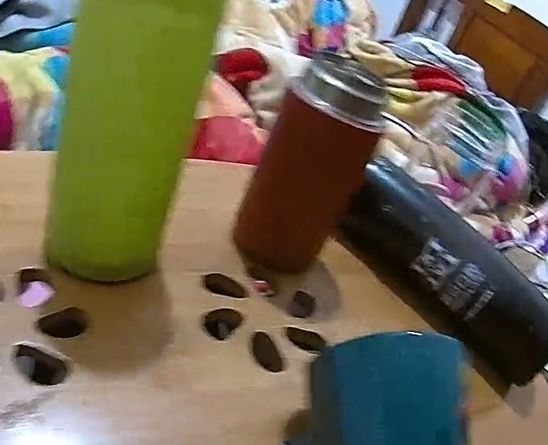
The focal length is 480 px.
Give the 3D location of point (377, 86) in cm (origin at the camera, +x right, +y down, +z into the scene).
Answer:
(5.8, -7.3, 25.0)

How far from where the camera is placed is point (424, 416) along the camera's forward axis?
0.160 m

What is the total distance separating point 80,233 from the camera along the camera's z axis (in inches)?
8.66

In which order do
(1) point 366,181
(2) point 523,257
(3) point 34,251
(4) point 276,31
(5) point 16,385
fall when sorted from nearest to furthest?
(5) point 16,385 < (3) point 34,251 < (1) point 366,181 < (2) point 523,257 < (4) point 276,31

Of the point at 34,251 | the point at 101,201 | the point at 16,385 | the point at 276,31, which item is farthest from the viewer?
the point at 276,31

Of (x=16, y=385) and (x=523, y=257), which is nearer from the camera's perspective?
(x=16, y=385)

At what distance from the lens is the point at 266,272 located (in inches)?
11.80

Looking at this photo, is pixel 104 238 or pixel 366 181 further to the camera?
pixel 366 181

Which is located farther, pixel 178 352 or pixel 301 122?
pixel 301 122

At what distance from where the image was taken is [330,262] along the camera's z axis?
1.105ft

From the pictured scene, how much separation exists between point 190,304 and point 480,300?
20.0 cm

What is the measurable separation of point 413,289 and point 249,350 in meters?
0.162

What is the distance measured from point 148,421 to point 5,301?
0.093 meters

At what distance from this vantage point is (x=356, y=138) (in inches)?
9.85

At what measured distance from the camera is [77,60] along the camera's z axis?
0.587ft

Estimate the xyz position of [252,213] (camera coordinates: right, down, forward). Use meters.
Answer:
(-0.013, -0.006, 0.291)

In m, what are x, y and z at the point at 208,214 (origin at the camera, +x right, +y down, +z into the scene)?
(-0.044, -0.005, 0.325)

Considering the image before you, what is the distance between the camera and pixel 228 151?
1.934 ft

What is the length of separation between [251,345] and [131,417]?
0.261 ft

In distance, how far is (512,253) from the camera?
896mm

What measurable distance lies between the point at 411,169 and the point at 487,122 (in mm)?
225

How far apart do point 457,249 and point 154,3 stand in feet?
0.818

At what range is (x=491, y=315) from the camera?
310mm
